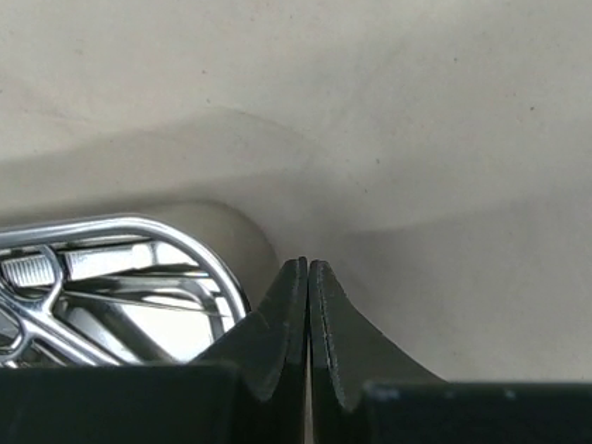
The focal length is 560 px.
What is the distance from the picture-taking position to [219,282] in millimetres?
167

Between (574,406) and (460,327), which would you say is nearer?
(574,406)

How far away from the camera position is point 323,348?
87 mm

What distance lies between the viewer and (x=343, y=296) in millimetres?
114

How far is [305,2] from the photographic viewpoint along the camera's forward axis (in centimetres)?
14.9

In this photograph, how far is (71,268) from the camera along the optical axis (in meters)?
0.18

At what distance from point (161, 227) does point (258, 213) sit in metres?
0.03

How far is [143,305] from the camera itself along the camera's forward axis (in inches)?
7.17

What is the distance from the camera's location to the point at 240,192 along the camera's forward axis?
0.17m

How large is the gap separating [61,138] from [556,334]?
16.6 cm

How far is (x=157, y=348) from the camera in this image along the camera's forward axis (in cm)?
18.6

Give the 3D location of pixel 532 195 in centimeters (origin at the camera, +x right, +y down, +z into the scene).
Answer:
(6.4, -0.7, 14.7)

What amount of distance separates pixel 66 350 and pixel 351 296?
0.10 m

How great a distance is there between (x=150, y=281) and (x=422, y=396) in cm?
15.6

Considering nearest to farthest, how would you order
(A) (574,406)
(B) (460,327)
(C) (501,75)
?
(A) (574,406) < (C) (501,75) < (B) (460,327)

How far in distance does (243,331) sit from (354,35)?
3.58 inches

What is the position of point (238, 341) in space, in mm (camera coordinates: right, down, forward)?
(-9, 19, 90)

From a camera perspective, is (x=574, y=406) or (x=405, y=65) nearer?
(x=574, y=406)

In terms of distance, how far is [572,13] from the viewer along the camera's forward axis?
0.13 m

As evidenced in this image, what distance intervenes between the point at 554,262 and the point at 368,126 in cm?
6.4

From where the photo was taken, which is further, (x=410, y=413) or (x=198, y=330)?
(x=198, y=330)

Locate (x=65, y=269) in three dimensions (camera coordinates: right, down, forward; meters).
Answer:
(-0.076, 0.016, 0.184)

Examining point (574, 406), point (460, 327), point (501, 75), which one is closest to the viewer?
point (574, 406)
